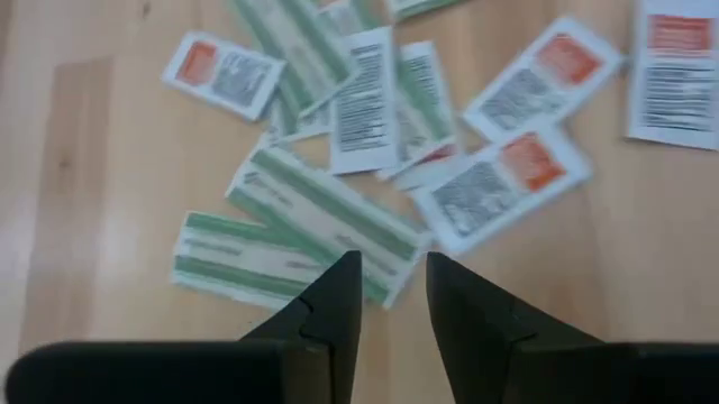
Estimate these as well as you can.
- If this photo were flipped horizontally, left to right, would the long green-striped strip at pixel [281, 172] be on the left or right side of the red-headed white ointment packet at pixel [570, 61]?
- right
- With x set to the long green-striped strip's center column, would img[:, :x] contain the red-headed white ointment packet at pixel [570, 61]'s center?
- no
